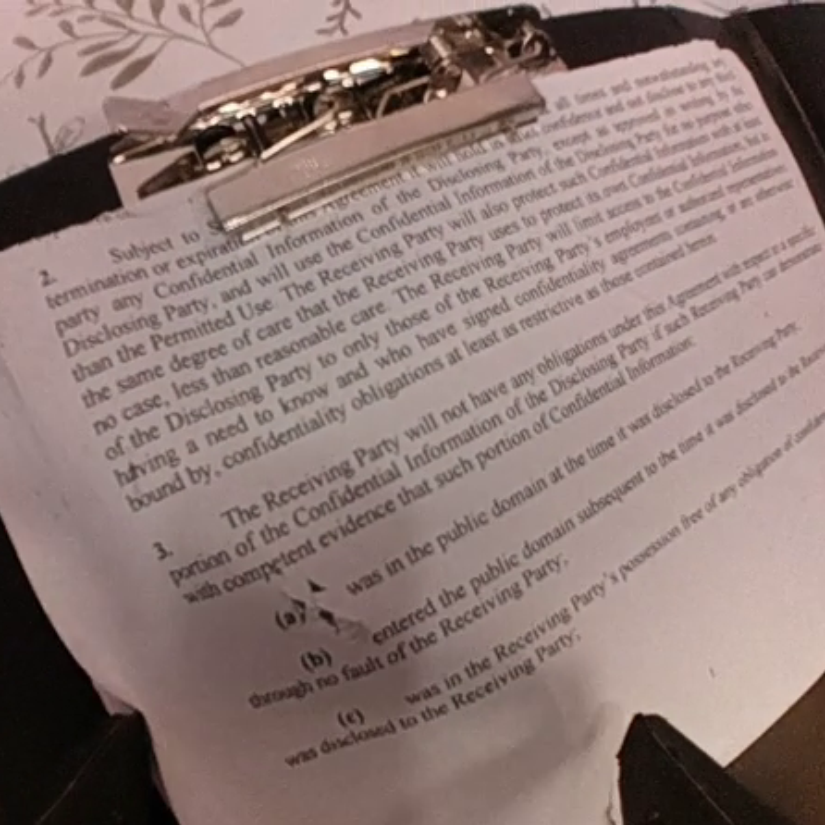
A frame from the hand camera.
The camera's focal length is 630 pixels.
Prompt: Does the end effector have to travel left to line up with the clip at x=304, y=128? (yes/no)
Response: yes

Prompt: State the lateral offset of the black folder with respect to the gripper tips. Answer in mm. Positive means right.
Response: -62

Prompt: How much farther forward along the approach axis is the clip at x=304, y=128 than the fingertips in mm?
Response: 62

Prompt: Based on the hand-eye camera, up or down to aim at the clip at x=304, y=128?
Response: up

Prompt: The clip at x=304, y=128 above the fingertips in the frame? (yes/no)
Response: yes

